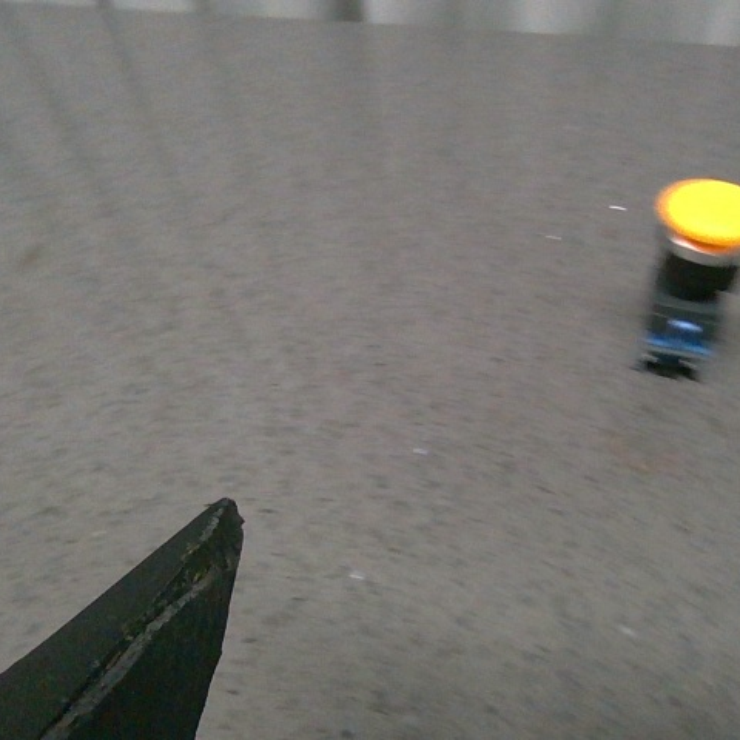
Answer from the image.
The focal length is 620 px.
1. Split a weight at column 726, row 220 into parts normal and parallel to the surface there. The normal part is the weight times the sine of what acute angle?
88°.
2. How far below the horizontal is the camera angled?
45°.
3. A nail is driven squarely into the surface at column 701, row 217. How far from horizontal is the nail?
87°.
